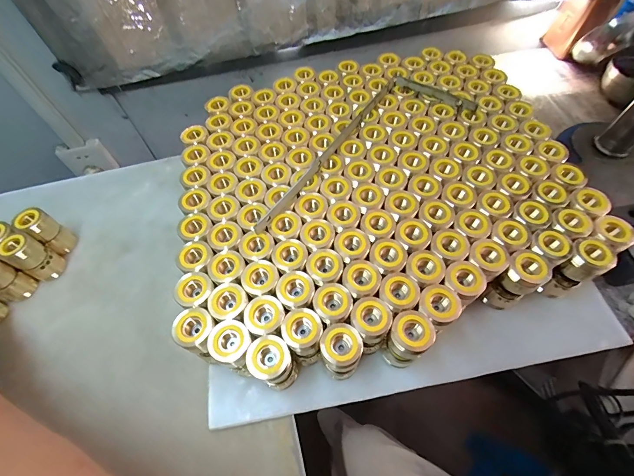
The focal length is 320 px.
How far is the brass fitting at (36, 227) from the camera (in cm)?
46.1
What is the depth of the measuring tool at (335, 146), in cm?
44.8
